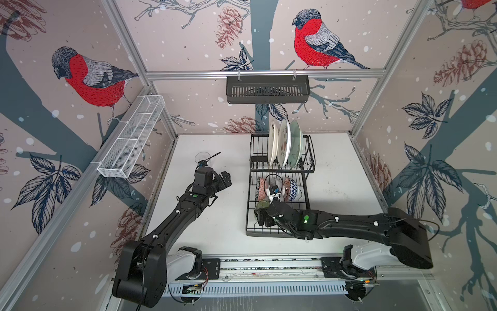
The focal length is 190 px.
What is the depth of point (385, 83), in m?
0.97
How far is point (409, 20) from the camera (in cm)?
77.8
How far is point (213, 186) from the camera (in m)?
0.74
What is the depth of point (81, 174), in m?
0.62
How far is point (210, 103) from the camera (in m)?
1.10
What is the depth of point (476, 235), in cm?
56.4
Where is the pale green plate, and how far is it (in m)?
(295, 155), 0.692 m
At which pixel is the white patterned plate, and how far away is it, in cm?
(285, 153), 69.2 cm
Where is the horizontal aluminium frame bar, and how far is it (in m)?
(150, 75), 0.941 m
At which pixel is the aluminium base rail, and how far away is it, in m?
(248, 276), 0.734 m
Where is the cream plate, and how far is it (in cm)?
(272, 147), 69.6 cm
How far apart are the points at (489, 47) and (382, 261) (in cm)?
66.9
